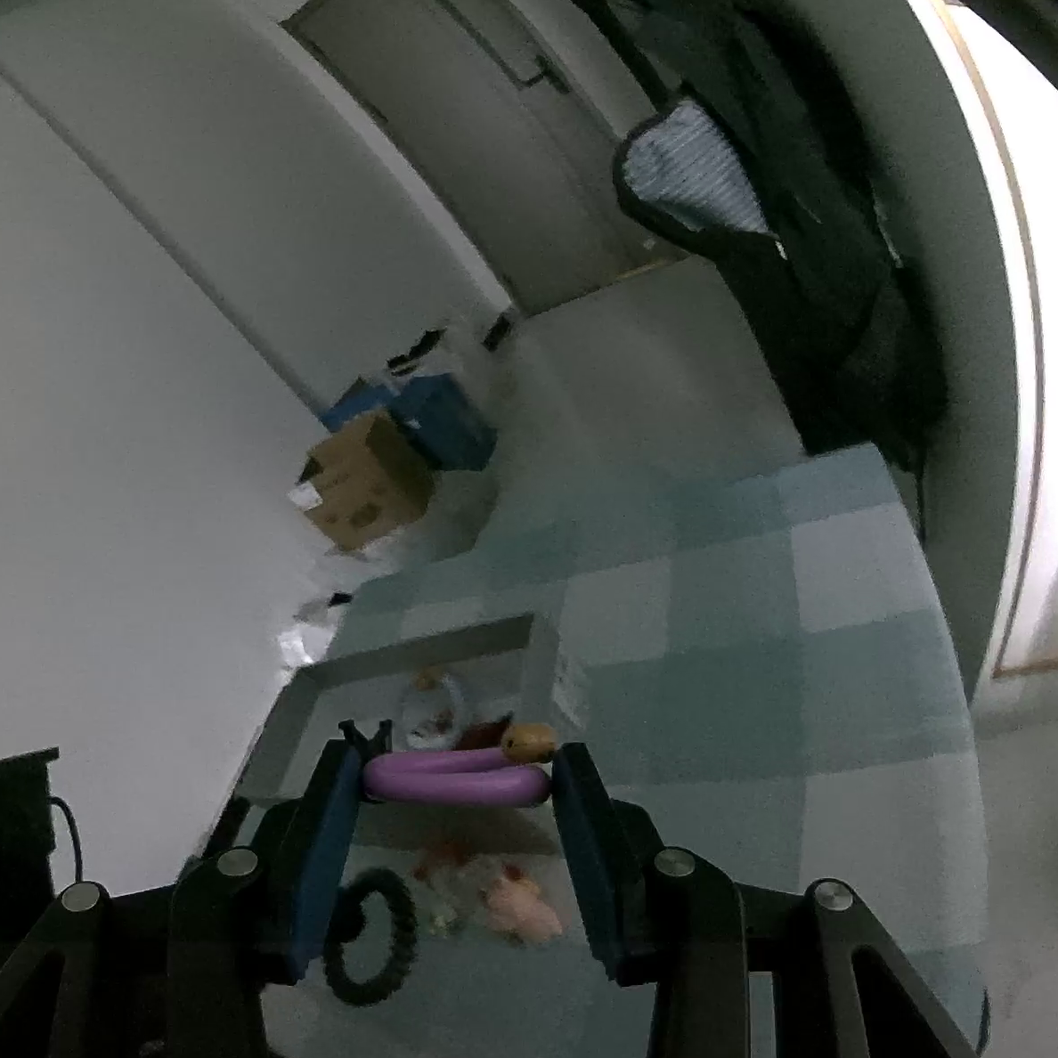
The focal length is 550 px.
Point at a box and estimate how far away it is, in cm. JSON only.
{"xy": [366, 483], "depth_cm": 117.4}
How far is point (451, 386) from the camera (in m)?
1.422
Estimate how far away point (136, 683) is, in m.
0.945
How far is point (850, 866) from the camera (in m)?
0.141
